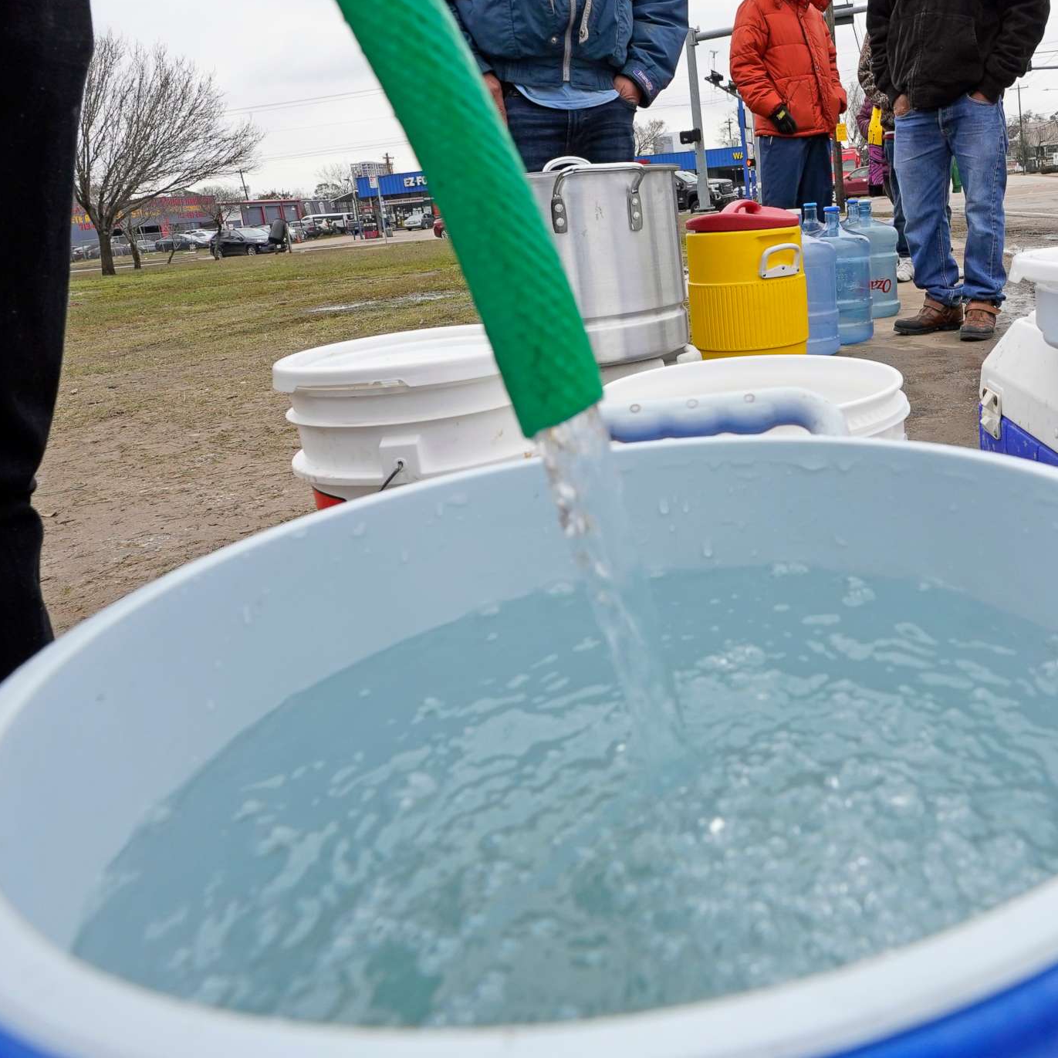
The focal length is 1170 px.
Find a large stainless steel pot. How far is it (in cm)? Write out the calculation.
Position in the image: (618, 253)
Endpoints: (584, 161), (656, 356)
Apparent span = √((656 - 584)² + (356 - 161)²) = 208 px
Real span ≈ 39.2 cm
Distance = focal length × real span / apparent span = 1170 × 39.2 / 208 = 220.5 cm
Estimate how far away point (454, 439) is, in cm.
148.2
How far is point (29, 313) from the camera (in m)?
1.07
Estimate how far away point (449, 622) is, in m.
1.00
